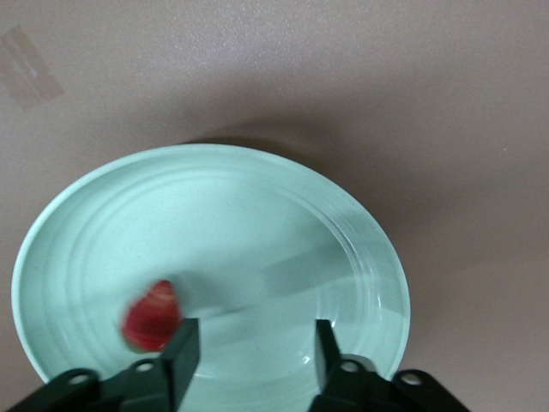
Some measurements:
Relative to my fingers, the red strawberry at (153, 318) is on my left.
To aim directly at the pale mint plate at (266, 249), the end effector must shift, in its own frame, up.
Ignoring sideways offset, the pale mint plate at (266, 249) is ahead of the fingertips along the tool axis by 1.4 cm.
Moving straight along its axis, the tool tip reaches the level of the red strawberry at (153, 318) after 1.9 cm.
